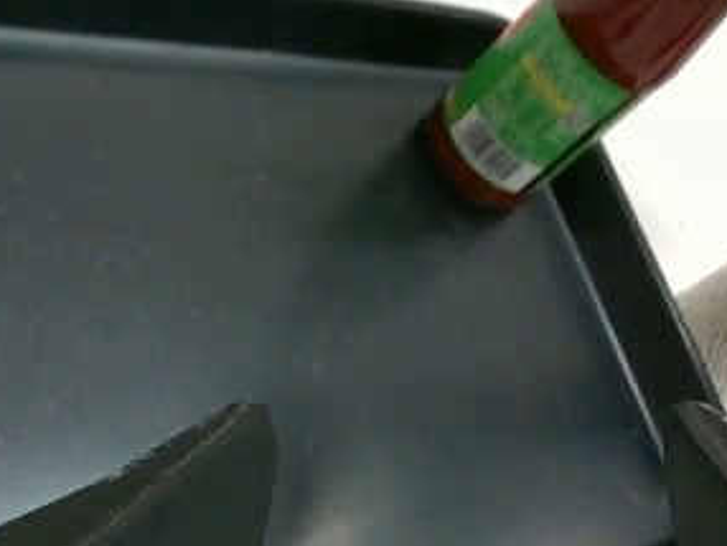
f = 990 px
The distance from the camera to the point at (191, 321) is 11.8 inches.
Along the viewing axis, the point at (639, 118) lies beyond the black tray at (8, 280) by 8.3 inches.
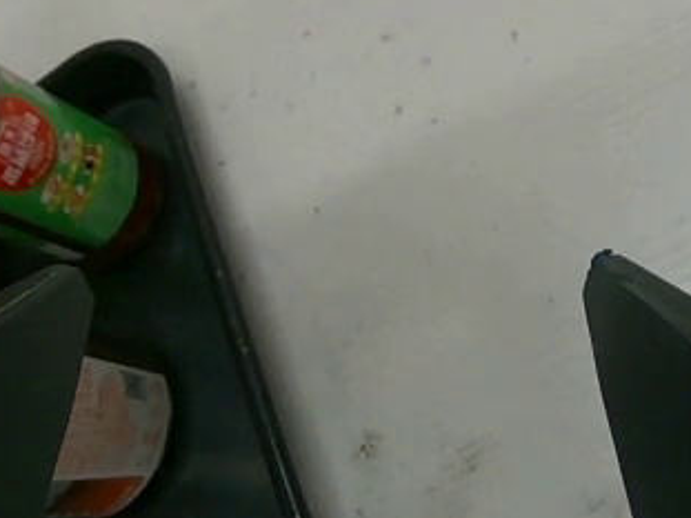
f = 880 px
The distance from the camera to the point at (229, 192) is 12.5 inches.
